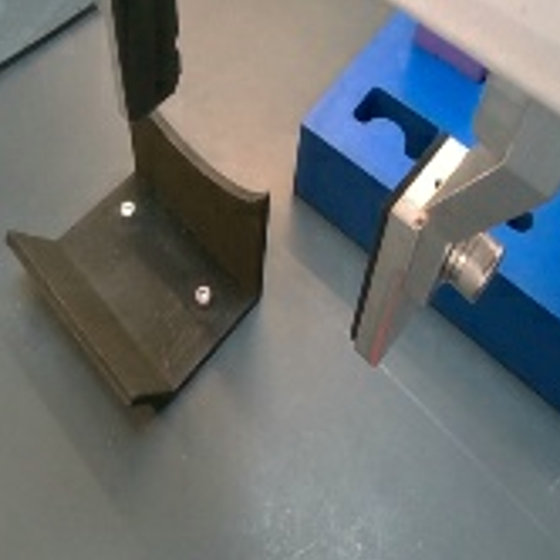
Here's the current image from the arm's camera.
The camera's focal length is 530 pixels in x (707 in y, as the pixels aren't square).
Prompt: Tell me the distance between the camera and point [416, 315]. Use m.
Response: 0.352

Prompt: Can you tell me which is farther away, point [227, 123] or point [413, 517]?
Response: point [227, 123]

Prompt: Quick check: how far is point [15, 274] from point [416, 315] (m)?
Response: 0.266

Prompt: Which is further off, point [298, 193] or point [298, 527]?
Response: point [298, 193]

